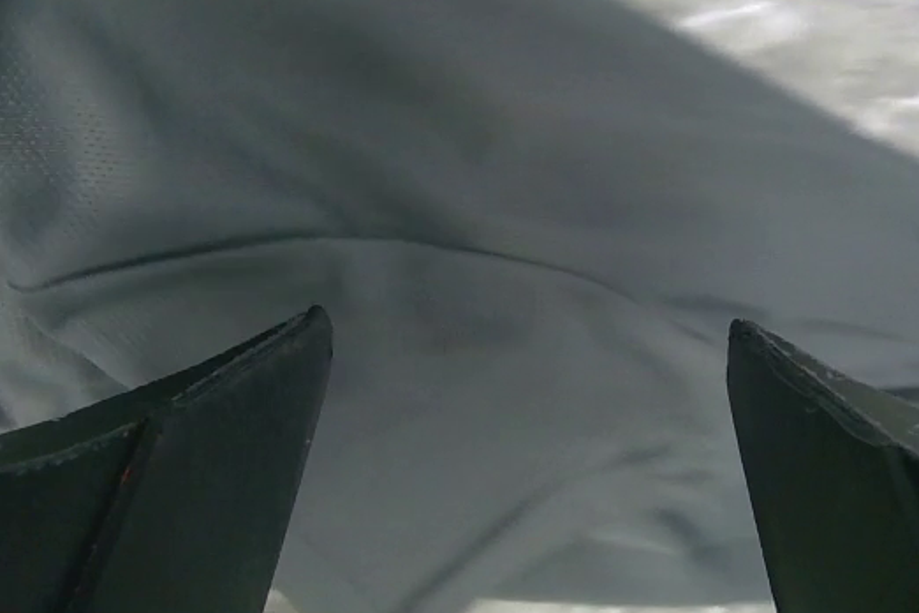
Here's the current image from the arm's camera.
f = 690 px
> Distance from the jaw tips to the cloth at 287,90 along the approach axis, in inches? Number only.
1.7
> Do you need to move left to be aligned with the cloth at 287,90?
Yes.
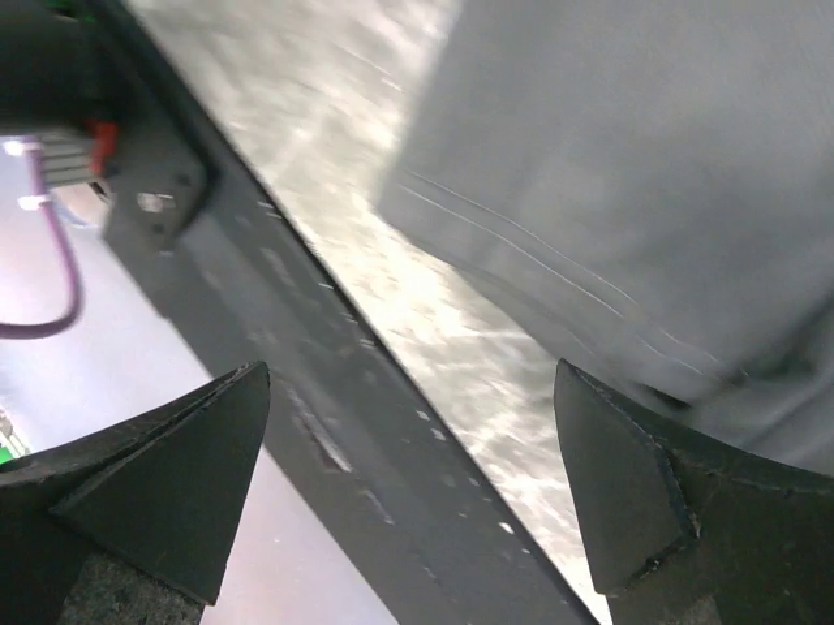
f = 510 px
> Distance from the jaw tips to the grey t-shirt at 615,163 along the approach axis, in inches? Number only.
2.1
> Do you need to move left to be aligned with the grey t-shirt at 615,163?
No.
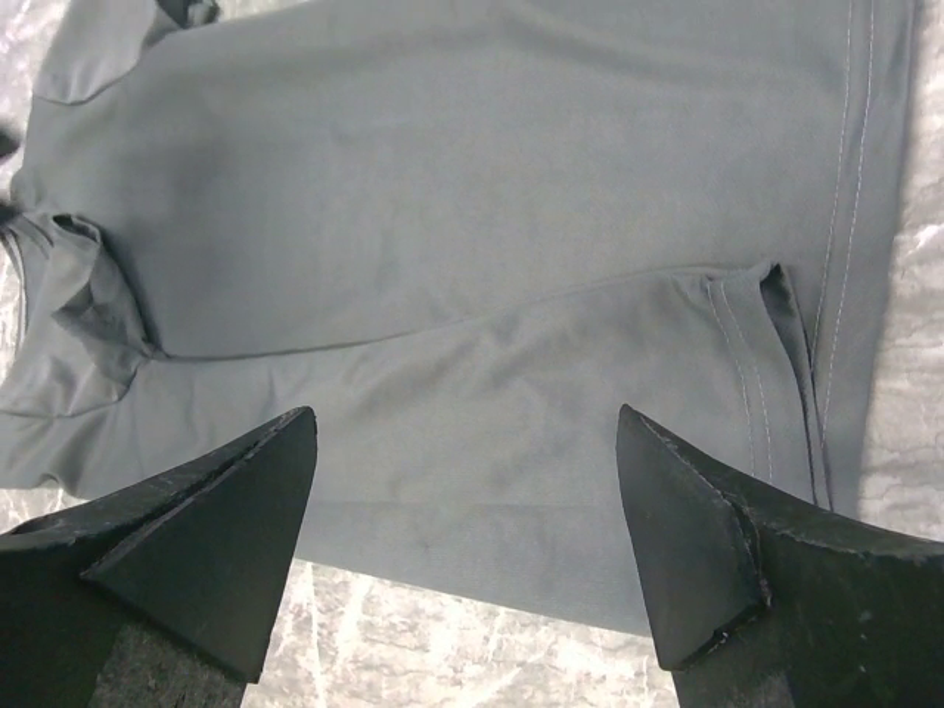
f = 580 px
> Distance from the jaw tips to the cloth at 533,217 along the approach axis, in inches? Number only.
5.2
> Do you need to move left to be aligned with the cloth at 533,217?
No.
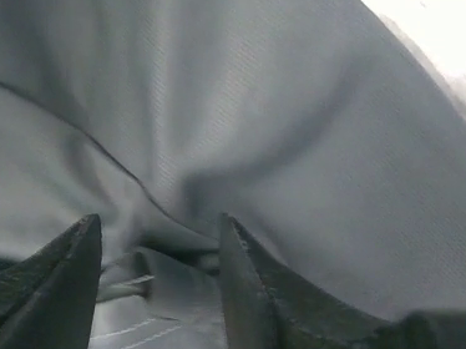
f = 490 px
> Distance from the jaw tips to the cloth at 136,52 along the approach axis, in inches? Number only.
2.3
